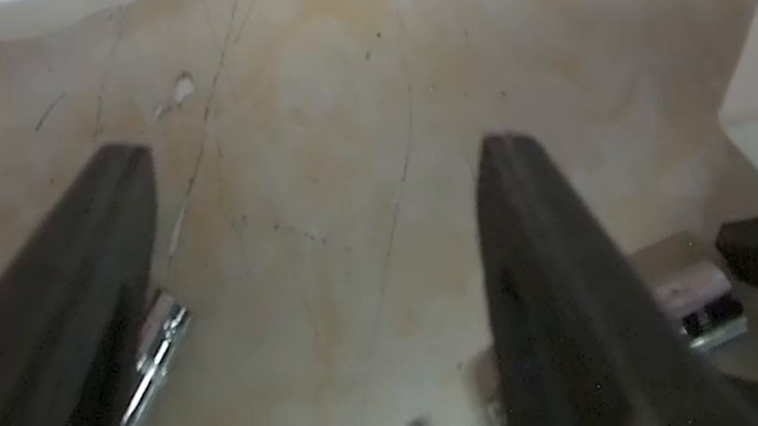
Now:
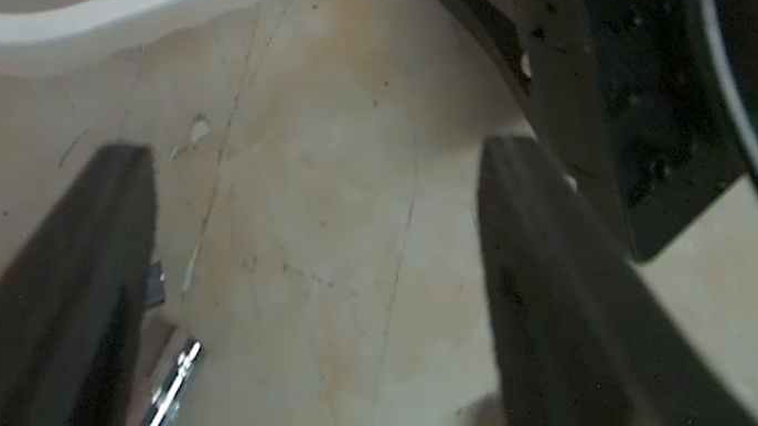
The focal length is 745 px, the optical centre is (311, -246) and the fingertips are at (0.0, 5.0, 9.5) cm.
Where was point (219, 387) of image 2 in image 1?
[208, 348]
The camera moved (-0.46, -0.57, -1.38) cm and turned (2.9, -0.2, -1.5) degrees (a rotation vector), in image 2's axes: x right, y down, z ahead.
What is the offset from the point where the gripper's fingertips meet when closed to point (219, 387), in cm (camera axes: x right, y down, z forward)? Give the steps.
Same point in image 1: (208, 348)
Lens distortion: small
With the camera's turn undone = (208, 348) rotated by (-2.9, 0.2, 1.5) degrees = (190, 409)
Parallax in x = 190 - 219 = -29 px
Pixels from centre = 190 - 311 = -121 px
Depth = (focal length * move right - pixels from centre * move ahead) / parallax = (745 * (-0.46) - (-121) * (-1.38)) / (-29) = (-342.7 - 166.98) / (-29) = -509.68 / (-29) = 17.6 cm
Right of the camera ≈ -2.2 cm
Down from the camera ≈ 14.0 cm
From the fingertips = (right, down, depth) - fingertips = (-2.2, 14.0, 17.6) - (0.0, 5.0, 9.5) = (-2.2, 9.0, 8.1) cm
Is that point where the fingertips would close? no
